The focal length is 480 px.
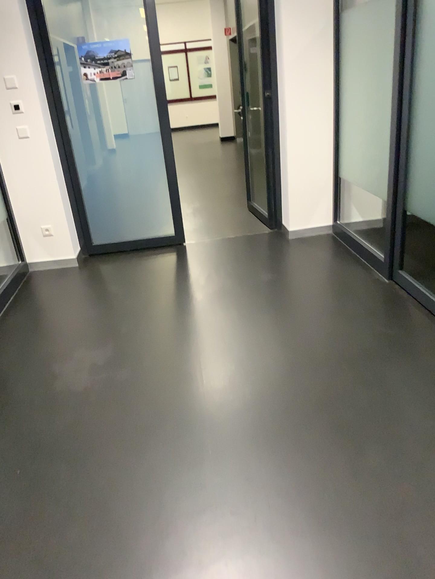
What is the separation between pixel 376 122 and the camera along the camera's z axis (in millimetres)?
3826

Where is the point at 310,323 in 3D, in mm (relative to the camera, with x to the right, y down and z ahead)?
(562, 241, 2875)

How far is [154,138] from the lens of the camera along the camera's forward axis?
4.15 m

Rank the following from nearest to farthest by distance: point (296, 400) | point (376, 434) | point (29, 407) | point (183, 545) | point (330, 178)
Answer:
point (183, 545)
point (376, 434)
point (296, 400)
point (29, 407)
point (330, 178)

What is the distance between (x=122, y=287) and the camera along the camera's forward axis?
11.9 ft

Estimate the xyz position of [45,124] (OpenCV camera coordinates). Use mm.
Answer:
(-1342, -1247, 3768)

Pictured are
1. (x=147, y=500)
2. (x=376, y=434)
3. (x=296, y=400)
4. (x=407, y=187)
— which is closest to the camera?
(x=147, y=500)

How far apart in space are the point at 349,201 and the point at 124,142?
6.68 feet

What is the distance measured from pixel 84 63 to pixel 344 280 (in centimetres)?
267

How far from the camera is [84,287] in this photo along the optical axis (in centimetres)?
371

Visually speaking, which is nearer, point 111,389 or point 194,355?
point 111,389

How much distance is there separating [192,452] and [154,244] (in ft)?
8.98

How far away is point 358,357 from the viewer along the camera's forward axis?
2.50 meters

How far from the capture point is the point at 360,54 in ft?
11.8

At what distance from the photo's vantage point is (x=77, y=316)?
10.7 ft

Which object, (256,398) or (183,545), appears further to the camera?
(256,398)

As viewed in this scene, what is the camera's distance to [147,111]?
4.08 m

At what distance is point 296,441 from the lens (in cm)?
198

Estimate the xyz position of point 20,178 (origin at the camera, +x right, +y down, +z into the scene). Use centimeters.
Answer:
(-159, -85, 390)

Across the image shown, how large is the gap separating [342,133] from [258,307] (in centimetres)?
191

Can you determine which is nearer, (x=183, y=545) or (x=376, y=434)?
(x=183, y=545)

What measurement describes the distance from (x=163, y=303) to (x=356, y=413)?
1.61 metres

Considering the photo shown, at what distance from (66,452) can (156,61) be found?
3156 mm
